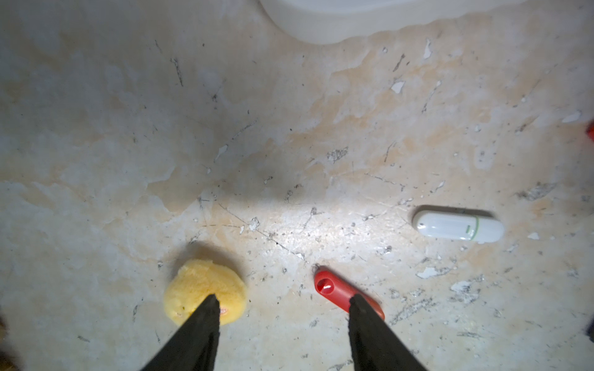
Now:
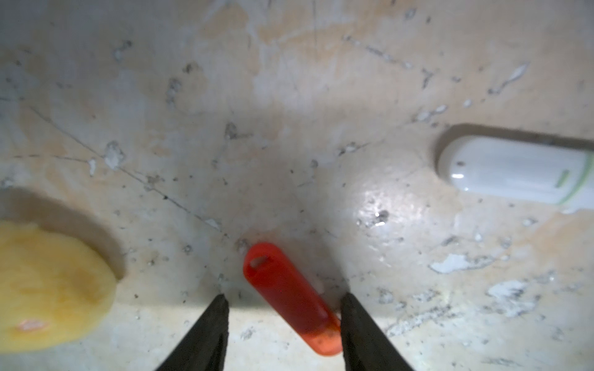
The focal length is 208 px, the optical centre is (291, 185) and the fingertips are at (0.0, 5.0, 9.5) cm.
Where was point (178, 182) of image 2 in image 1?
[285, 235]
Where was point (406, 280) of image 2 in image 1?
[405, 283]
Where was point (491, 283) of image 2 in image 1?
[451, 283]
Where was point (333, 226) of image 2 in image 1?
[364, 254]
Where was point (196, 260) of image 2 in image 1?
[288, 277]
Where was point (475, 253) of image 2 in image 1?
[439, 266]
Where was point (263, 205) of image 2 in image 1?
[327, 245]
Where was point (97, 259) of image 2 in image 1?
[240, 278]
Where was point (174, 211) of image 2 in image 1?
[280, 250]
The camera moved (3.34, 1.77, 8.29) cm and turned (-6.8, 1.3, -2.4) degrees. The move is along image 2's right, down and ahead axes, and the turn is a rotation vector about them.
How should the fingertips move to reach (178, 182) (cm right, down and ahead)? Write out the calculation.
Match in image 1: (285, 235)
Lens distortion: small
Corrected for the turn = (285, 235) rotated by (6.8, -1.3, 2.4) degrees = (279, 209)
Parallax in x = 279 - 178 = 101 px
Pixels from centre = 279 - 291 = -12 px
Depth = (focal length * move right - pixels from centre * move ahead) / parallax = (208 * 3.34 - (-12) * 8.29) / 101 = (694.72 - (-99.48)) / 101 = 794.2 / 101 = 7.9 cm
Right of the camera = (x - centre x) * depth / focal length = (178 - 291) * 7.9 / 208 = -4.3 cm
Down from the camera = (y - centre y) * depth / focal length = (182 - 185) * 7.9 / 208 = -0.1 cm
From the fingertips = (right, down, depth) - fingertips = (-4.3, -0.1, 7.9) - (0.0, 5.0, 9.5) = (-4.3, -5.1, -1.6) cm
Between the fingers? no
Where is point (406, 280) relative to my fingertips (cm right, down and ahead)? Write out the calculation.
Match in image 1: (405, 283)
Lens distortion: small, but non-square pixels can throw off triangulation
Depth: about 8.8 cm
Right of the camera: about 4.9 cm
Down from the camera: about 3.8 cm
From the fingertips = (right, down, depth) - fingertips = (4.9, 3.8, 8.8) - (0.0, 5.0, 9.5) = (4.9, -1.2, -0.7) cm
Between the fingers? maybe
